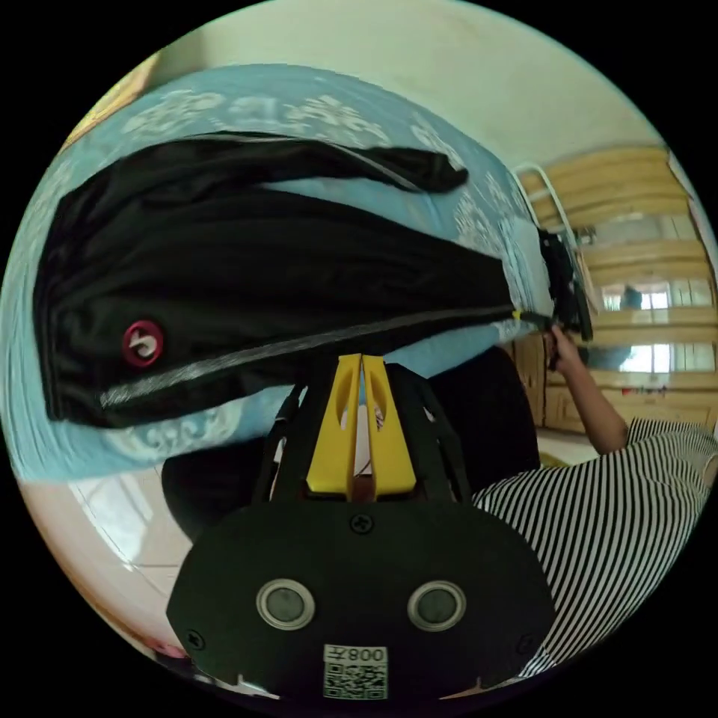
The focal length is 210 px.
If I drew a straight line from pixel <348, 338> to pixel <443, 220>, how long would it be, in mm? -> 331 millimetres
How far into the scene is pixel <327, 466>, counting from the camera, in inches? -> 2.6 inches
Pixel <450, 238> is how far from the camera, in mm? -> 353 millimetres
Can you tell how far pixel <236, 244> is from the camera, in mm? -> 177 millimetres
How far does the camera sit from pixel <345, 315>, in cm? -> 23.9 centimetres
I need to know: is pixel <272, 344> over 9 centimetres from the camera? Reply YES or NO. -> YES
